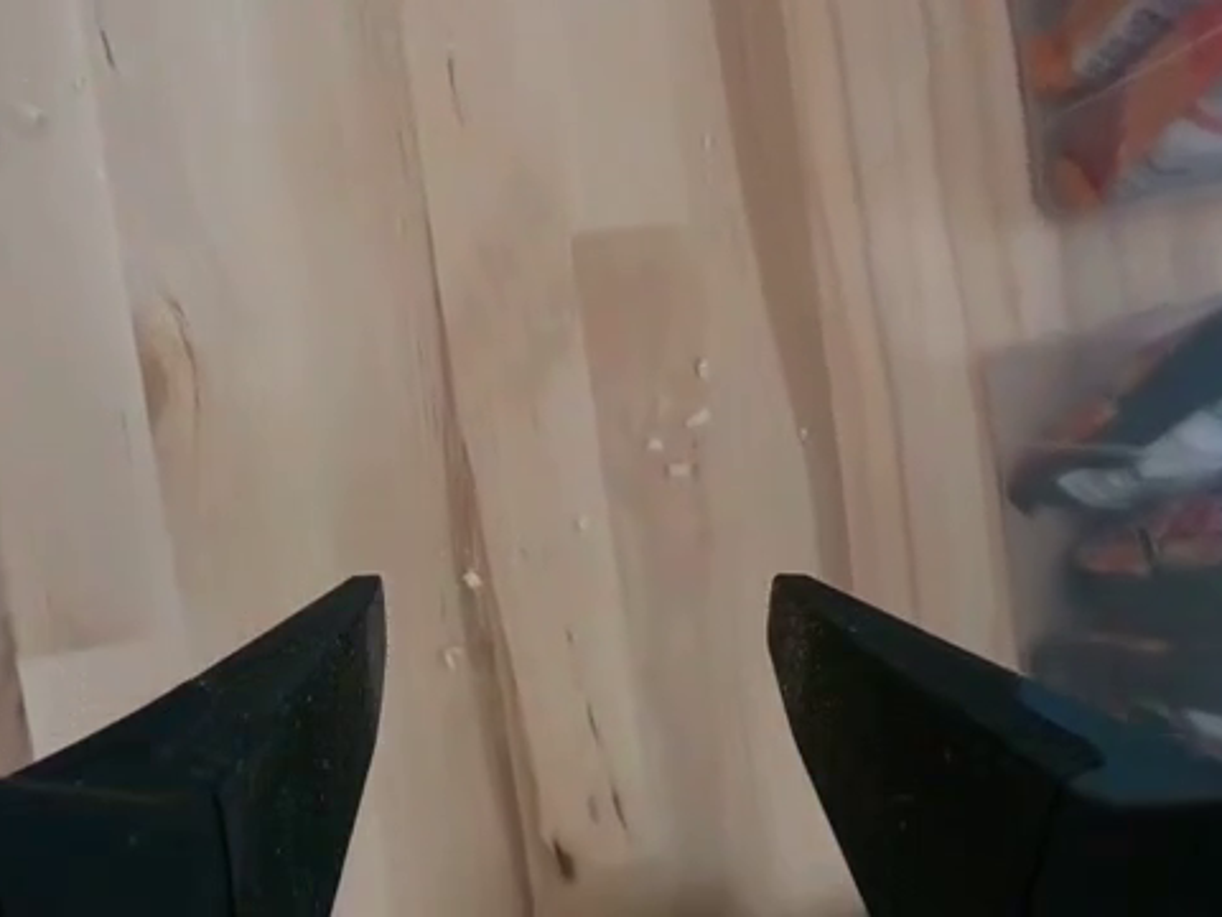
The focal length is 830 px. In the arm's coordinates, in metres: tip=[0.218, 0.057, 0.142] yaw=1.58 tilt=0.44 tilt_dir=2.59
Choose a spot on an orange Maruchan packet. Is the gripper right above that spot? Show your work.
Orange Maruchan packet: pixel (1215, 113)
Going straight down, the gripper lands at: (424, 524)
Offset right in the picture ≈ 0.249 m
Offset up in the picture ≈ 0.135 m
Picture right, in the arm's axes = (cos(yaw), sin(yaw)) = (cos(1.58), sin(1.58)) = (-0.009, 1.000)
Picture up, in the arm's axes = (-sin(yaw), cos(yaw)) = (-1.000, -0.009)
Move = offset right × picture right + offset up × picture up = 0.249 × (-0.009, 1.000) + 0.135 × (-1.000, -0.009) = (-0.137, 0.248) m
Goal = tip + move = (0.218, 0.057) + (-0.137, 0.248) = (0.081, 0.305) m
Distance to move = √((-0.137)² + 0.248²) = 0.283 m
Lined up (within 0.02 m)? 0.283 ≥ 0.02, so no
